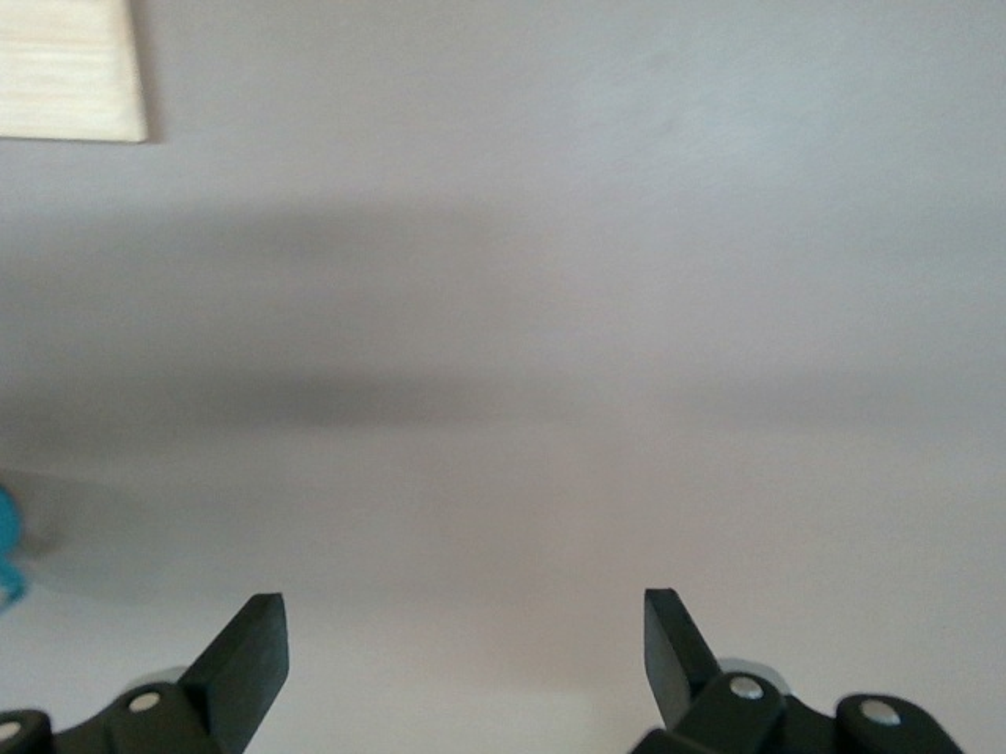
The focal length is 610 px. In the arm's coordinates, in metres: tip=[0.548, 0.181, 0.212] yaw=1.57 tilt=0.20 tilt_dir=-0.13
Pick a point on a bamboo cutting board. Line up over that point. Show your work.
Bamboo cutting board: pixel (71, 69)
Going straight down, the gripper lands at: (494, 368)
Offset right in the image ~ -0.214 m
Offset up in the image ~ 0.166 m
Image right, in the arm's axes = (cos(yaw), sin(yaw)) = (cos(1.57), sin(1.57)) = (0.001, 1.000)
Image up, in the arm's axes = (-sin(yaw), cos(yaw)) = (-1.000, 0.001)
Move = offset right * image right + offset up * image up = -0.214 * (0.001, 1.000) + 0.166 * (-1.000, 0.001) = (-0.166, -0.214) m
Target = tip + move = (0.548, 0.181) + (-0.166, -0.214) = (0.382, -0.033) m
Distance to move = sqrt((-0.166)**2 + (-0.214)**2) = 0.271 m
Lined up before the move (within 0.02 m)? 0.271 >= 0.02, so no
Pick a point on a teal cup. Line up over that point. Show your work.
Teal cup: pixel (7, 541)
Going straight down, the gripper lands at: (494, 368)
Offset right in the image ~ -0.319 m
Offset up in the image ~ -0.109 m
Image right, in the arm's axes = (cos(yaw), sin(yaw)) = (cos(1.57), sin(1.57)) = (0.001, 1.000)
Image up, in the arm's axes = (-sin(yaw), cos(yaw)) = (-1.000, 0.001)
Move = offset right * image right + offset up * image up = -0.319 * (0.001, 1.000) + (-0.109) * (-1.000, 0.001) = (0.109, -0.319) m
Target = tip + move = (0.548, 0.181) + (0.109, -0.319) = (0.657, -0.138) m
Distance to move = sqrt(0.109**2 + (-0.319)**2) = 0.337 m
Lined up before the move (within 0.02 m)? 0.337 >= 0.02, so no
